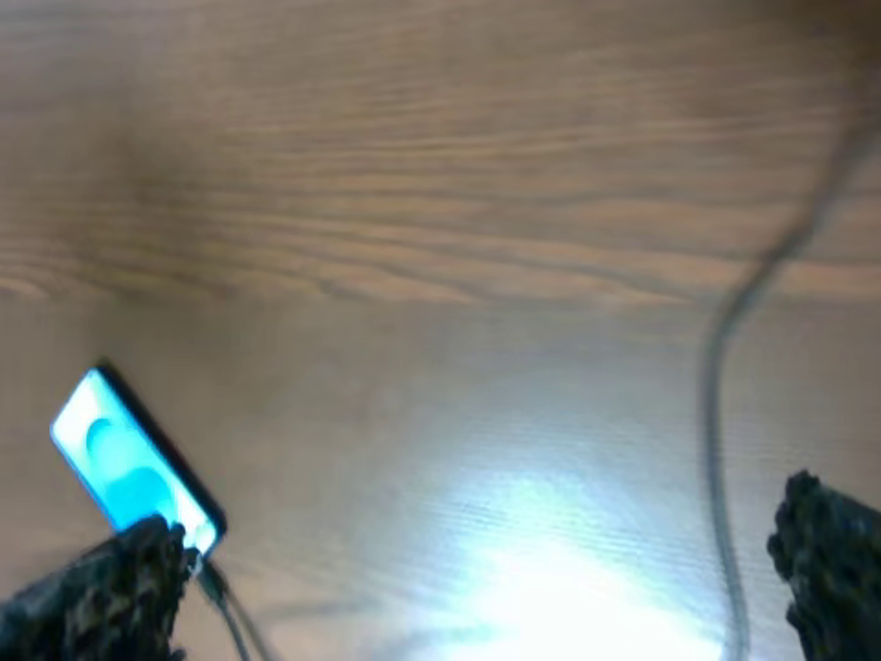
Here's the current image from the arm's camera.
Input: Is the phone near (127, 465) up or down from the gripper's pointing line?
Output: Down
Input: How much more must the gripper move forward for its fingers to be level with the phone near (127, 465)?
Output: 26.1 centimetres
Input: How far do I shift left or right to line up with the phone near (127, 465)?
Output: Left by 22.9 centimetres
